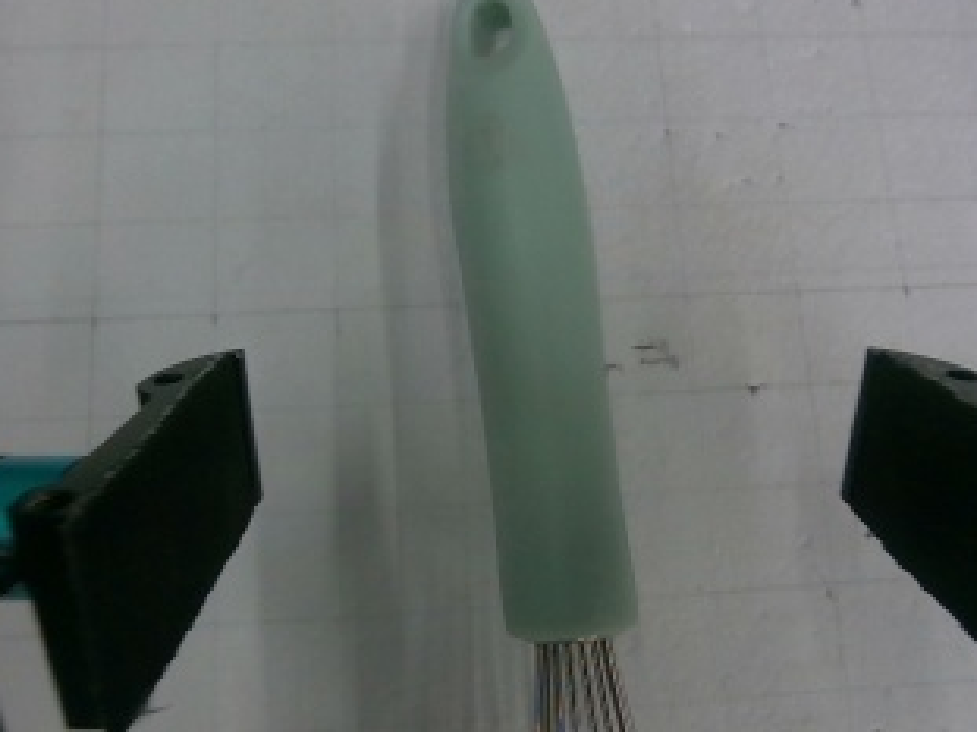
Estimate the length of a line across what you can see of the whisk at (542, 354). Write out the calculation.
Physical size ≈ 2.2 cm
Opposite edges: (475, 363), (602, 347)
Size in the image = √((602 - 475)² + (363 - 347)²) = 128 px
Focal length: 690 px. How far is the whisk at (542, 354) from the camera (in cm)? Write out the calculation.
Distance = focal length · physical size / size in the image = 690 · 2.2 / 128 = 11.9 cm
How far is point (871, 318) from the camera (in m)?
0.142
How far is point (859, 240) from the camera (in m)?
0.145
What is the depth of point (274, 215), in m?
0.140
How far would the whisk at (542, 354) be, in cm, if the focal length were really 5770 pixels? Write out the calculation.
Distance = focal length · physical size / size in the image = 5770 · 2.2 / 128 = 99.2 cm
